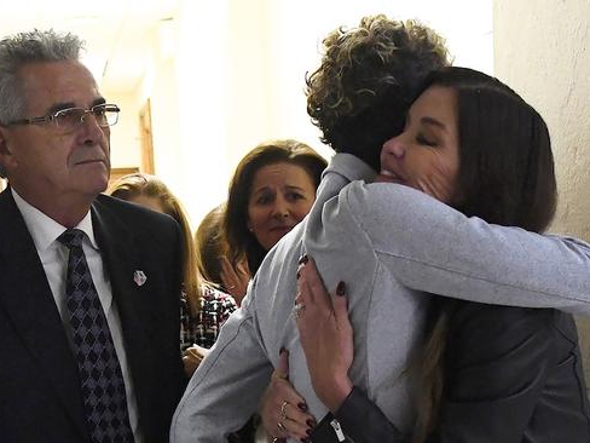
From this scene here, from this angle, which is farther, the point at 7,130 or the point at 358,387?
the point at 7,130

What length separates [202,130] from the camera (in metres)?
5.68

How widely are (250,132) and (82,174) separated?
10.4 ft

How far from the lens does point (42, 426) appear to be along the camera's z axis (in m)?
1.46

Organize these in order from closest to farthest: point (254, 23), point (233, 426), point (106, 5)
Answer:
point (233, 426), point (254, 23), point (106, 5)

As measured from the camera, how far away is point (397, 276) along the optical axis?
3.47 ft

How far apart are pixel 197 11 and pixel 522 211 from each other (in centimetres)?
479

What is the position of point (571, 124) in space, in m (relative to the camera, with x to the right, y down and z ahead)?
(0.45, -0.16, 1.44)

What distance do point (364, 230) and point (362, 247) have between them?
0.02 metres

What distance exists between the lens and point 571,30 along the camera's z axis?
1423mm

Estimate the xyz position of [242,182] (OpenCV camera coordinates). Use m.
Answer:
(-0.12, -0.09, 2.04)

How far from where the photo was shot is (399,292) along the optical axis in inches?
42.6

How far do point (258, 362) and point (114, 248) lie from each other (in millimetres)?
440

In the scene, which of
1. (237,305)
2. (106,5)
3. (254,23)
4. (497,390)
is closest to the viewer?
(497,390)

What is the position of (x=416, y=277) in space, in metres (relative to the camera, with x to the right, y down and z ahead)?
(0.15, 0.07, 1.04)

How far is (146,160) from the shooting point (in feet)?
32.5

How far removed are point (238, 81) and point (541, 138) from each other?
3.71 meters

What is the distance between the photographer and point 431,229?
1.02 m

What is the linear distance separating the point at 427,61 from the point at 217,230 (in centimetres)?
132

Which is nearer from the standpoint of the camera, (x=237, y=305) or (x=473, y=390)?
(x=473, y=390)

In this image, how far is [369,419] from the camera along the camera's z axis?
1.09m

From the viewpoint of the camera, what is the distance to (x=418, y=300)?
3.66ft

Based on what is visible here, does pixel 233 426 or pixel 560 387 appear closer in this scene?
pixel 560 387
